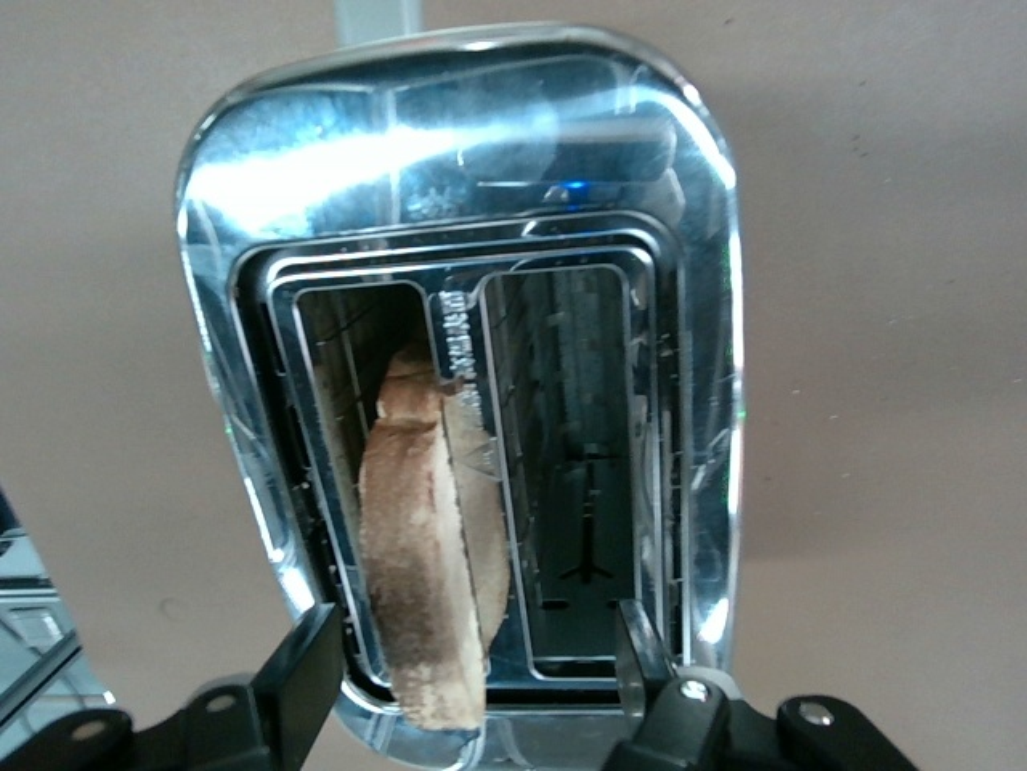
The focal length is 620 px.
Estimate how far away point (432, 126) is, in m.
0.14
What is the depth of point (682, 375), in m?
0.16
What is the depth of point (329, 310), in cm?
18.4
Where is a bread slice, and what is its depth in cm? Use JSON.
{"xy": [427, 548], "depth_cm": 14.6}
